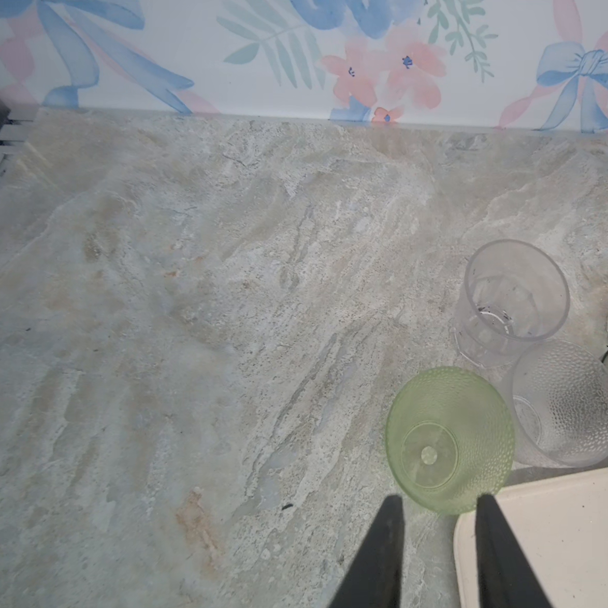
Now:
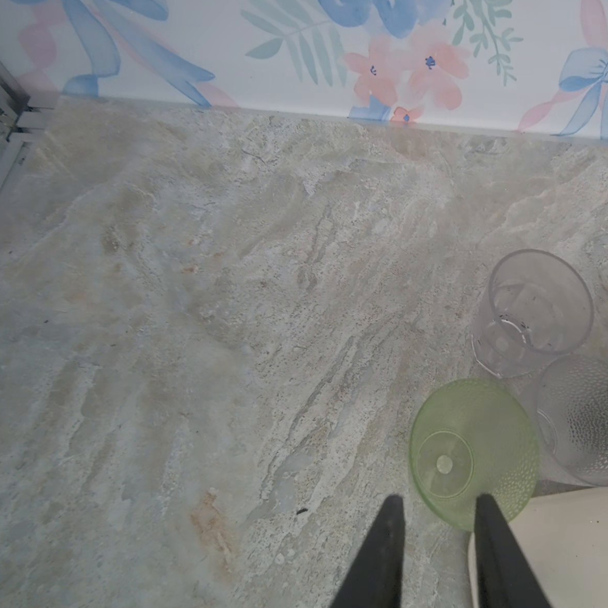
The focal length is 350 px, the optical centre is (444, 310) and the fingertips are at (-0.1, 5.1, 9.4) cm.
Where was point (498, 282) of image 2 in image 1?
[476, 274]
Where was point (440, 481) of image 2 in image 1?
[425, 472]
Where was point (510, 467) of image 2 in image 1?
[490, 453]
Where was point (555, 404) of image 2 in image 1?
[538, 392]
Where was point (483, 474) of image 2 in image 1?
[467, 463]
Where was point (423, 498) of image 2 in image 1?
[407, 490]
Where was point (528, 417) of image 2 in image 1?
[504, 402]
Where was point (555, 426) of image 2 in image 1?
[539, 414]
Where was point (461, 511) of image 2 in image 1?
[446, 500]
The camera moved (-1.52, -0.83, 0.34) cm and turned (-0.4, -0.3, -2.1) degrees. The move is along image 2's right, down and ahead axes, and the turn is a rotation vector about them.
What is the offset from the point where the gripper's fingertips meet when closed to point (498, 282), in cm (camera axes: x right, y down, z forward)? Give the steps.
In image 1: (476, 274)
Lens distortion: small
Without the rotation = (476, 274) rotated by (0.4, 0.3, 2.1) degrees = (479, 273)
Parallax in x = 479 − 498 = -19 px
Pixels from centre = 479 − 444 = 35 px
Depth = (focal length × move right − pixels from centre × move ahead) / parallax = (350 × (-1.52) − 35 × 0.34) / (-19) = (-532 − 11.9) / (-19) = -543.9 / (-19) = 28.6 cm
Right of the camera = (x − centre x) × depth / focal length = (498 − 444) × 28.6 / 350 = 4.4 cm
Down from the camera = (y − centre y) × depth / focal length = (282 − 310) × 28.6 / 350 = -2.3 cm
Offset = (right, down, depth) − fingertips = (4.4, -2.3, 28.6) − (-0.1, 5.1, 9.4) = (4.5, -7.4, 19.2) cm
Between the fingers? no
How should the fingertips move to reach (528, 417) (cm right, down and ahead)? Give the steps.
In image 1: (504, 402)
Lens distortion: small
Without the rotation = (504, 402) rotated by (0.4, 0.3, 2.1) degrees = (502, 402)
Parallax in x = 502 − 528 = -26 px
Pixels from centre = 502 − 444 = 58 px
Depth = (focal length × move right − pixels from centre × move ahead) / parallax = (350 × (-1.52) − 58 × 0.34) / (-26) = (-532 − 19.72) / (-26) = -551.72 / (-26) = 21.2 cm
Right of the camera ≈ 5.1 cm
Down from the camera ≈ 6.0 cm
Offset = (right, down, depth) − fingertips = (5.1, 6.0, 21.2) − (-0.1, 5.1, 9.4) = (5.2, 0.9, 11.8) cm
Between the fingers? no
